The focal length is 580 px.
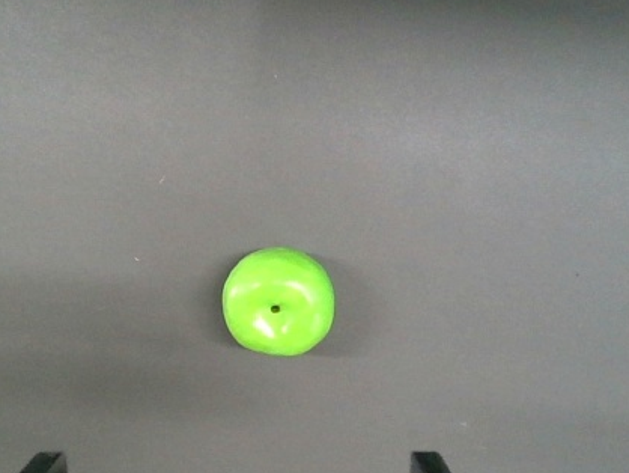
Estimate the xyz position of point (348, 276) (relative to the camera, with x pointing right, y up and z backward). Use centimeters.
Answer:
(2.5, -3.1, -45.2)

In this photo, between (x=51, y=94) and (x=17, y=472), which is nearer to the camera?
(x=51, y=94)

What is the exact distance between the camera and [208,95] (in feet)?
1.41

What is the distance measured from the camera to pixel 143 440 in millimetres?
458

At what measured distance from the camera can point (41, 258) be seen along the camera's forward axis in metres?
0.44

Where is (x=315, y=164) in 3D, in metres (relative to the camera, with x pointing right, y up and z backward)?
(0.000, 0.053, -0.441)

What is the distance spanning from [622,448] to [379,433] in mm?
196

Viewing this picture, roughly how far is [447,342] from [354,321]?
75mm

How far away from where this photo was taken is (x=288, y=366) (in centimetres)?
45.7

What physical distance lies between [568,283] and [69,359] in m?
0.40

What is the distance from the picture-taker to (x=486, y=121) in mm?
445

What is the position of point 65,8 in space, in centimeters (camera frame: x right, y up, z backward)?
(-18.2, 16.7, -41.8)

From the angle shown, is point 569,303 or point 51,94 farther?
point 569,303

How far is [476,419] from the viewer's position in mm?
471

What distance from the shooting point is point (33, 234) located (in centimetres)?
43.4

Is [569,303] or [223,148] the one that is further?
[569,303]

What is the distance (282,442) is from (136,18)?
34.4cm

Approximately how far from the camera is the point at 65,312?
0.44m

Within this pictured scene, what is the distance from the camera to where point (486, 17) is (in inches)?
17.18

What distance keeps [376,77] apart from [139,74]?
0.573 ft

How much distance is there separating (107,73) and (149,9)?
55 millimetres
